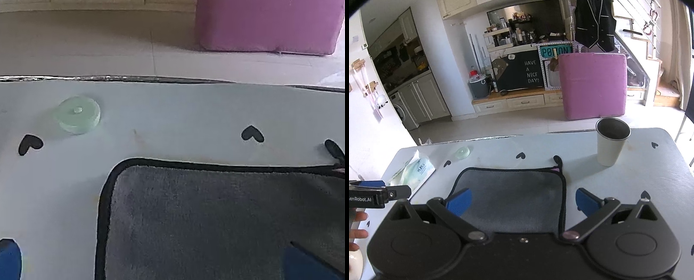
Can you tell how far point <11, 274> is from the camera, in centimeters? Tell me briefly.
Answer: Roughly 12.3 cm from the viewpoint.
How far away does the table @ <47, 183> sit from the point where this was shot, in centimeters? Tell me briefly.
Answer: 39.4 cm or so.
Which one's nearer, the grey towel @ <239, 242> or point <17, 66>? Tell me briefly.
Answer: The grey towel @ <239, 242> is in front.
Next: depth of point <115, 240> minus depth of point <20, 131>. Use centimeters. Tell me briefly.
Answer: That's about -9.1 cm.
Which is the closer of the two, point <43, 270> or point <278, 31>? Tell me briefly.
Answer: Going with point <43, 270>.
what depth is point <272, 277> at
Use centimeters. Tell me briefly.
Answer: Point <272, 277> sits about 33.7 cm away.
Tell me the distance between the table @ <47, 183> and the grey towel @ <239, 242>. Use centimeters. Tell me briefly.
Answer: About 20.1 cm.
